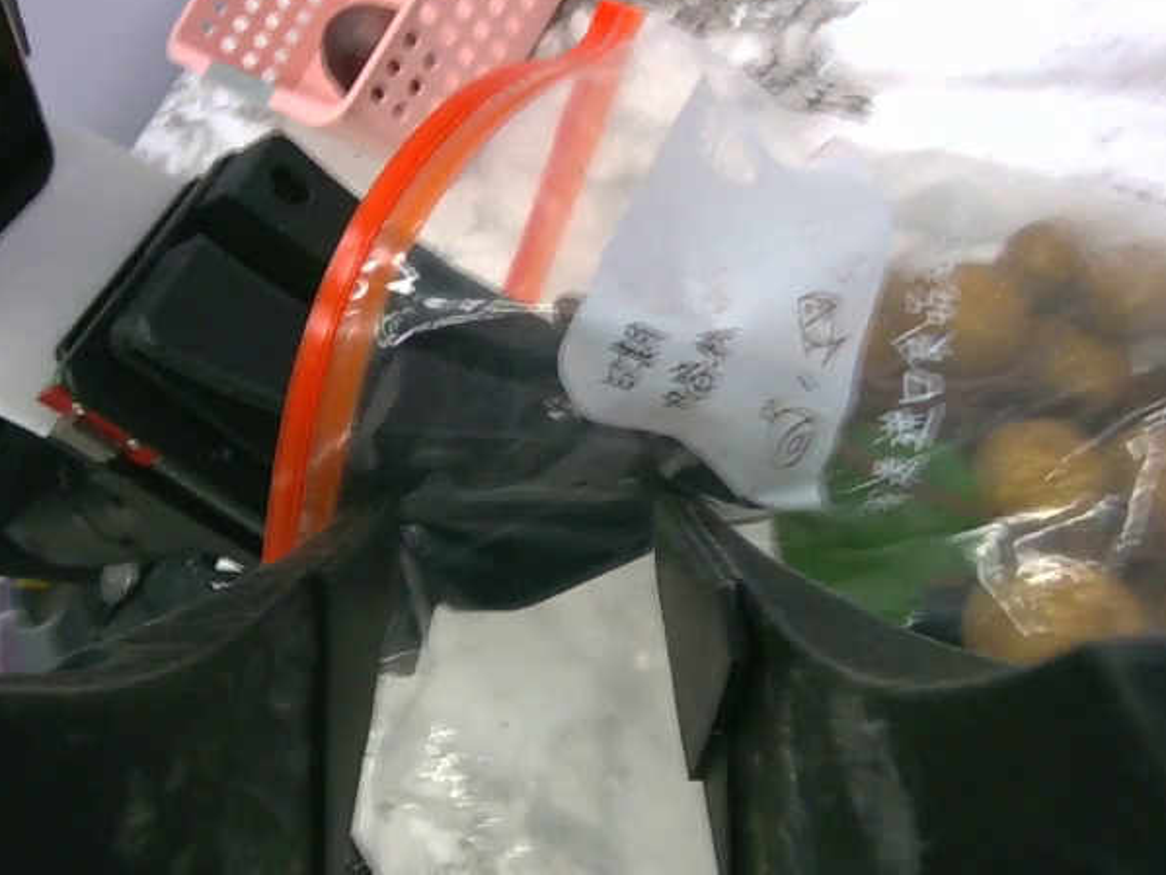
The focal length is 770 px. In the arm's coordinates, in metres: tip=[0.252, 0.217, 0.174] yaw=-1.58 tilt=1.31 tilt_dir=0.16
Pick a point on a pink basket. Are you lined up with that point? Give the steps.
Pink basket: pixel (474, 2)
Where the gripper would land if lowered straight down: (524, 505)
Error right in the picture: about -0.091 m
Error up in the picture: about 0.285 m
Picture right, in the arm's axes = (cos(yaw), sin(yaw)) = (cos(-1.58), sin(-1.58)) = (-0.009, -1.000)
Picture up, in the arm's axes = (-sin(yaw), cos(yaw)) = (1.000, -0.009)
Move = error right * picture right + error up * picture up = -0.091 * (-0.009, -1.000) + 0.285 * (1.000, -0.009) = (0.286, 0.088) m
Target = tip + move = (0.252, 0.217) + (0.286, 0.088) = (0.538, 0.305) m
Length of the move = sqrt(0.286^2 + 0.088^2) = 0.299 m
Lined up (within 0.02 m)? 0.299 >= 0.02, so no
